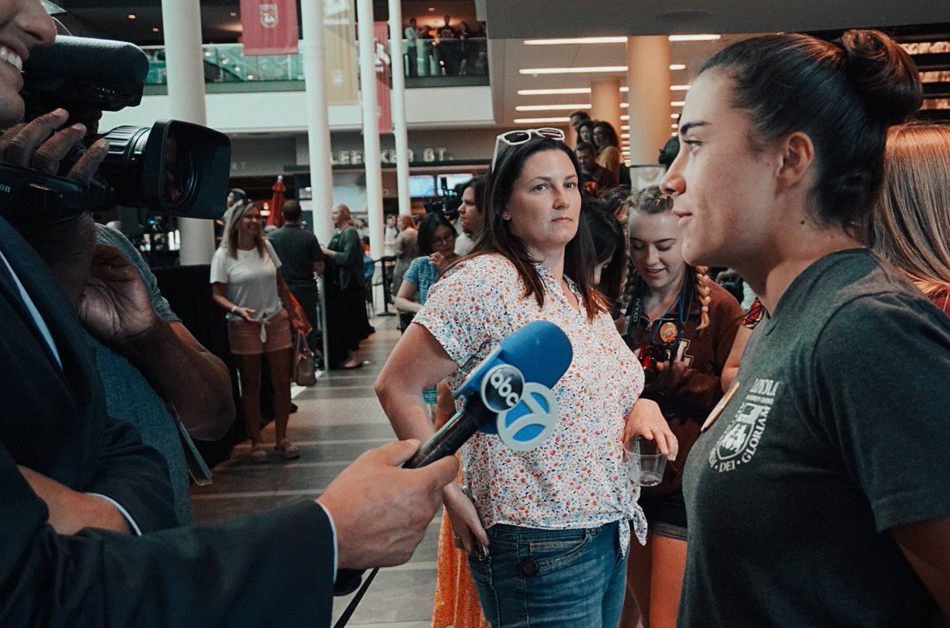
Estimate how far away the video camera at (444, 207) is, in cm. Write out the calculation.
Edges: (423, 204), (460, 204)
Physical size ~ 28.5 cm
Size in the image = 460 - 423 = 37 px
Focal length ~ 900 px
Depth = focal length * physical size / size in the image = 900 * 28.5 / 37 = 693.2 cm
